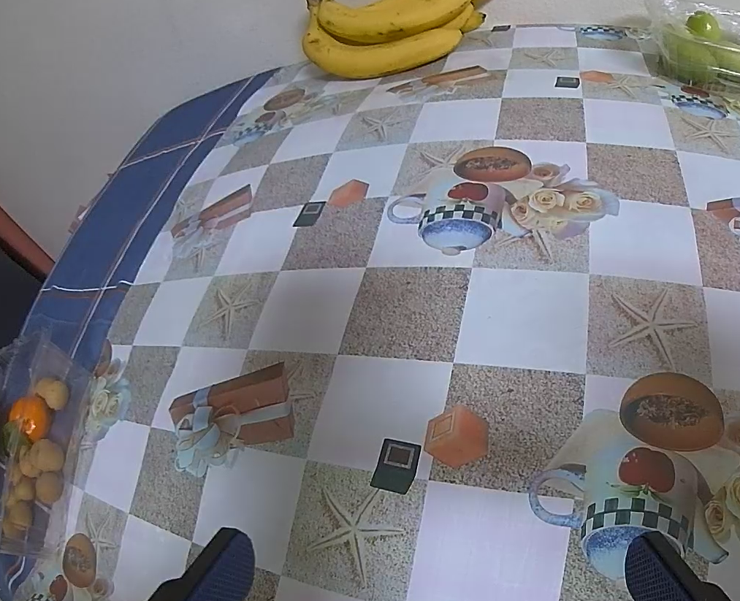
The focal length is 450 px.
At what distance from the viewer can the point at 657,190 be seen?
24.2 centimetres

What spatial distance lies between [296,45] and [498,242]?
47.1cm

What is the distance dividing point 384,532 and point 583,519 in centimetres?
9.1

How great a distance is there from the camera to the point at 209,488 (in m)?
0.234

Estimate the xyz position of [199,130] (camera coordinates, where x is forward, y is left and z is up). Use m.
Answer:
(0.546, 0.232, 0.237)

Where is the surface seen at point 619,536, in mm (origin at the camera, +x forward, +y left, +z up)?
(147, -104, -95)

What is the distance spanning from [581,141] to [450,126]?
0.338ft

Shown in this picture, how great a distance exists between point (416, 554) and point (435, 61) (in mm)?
456

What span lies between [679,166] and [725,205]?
1.73 inches

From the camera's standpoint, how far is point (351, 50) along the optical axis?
1.431ft

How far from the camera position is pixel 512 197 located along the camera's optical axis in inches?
10.81

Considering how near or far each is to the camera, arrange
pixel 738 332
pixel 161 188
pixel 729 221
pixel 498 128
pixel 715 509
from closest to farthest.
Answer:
pixel 715 509 < pixel 738 332 < pixel 729 221 < pixel 498 128 < pixel 161 188

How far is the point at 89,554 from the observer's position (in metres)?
0.241

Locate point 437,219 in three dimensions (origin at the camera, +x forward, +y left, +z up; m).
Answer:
(0.284, -0.042, 0.053)

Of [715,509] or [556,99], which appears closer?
[715,509]

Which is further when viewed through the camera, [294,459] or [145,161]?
[145,161]

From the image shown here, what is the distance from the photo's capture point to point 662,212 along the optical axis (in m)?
0.232

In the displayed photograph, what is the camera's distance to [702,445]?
15.4 centimetres

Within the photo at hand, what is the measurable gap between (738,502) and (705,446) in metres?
0.032

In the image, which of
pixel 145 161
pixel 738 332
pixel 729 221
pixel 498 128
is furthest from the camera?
pixel 145 161

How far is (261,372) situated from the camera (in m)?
0.266

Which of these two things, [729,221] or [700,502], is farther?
[729,221]

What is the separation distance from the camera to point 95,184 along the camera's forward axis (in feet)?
2.881
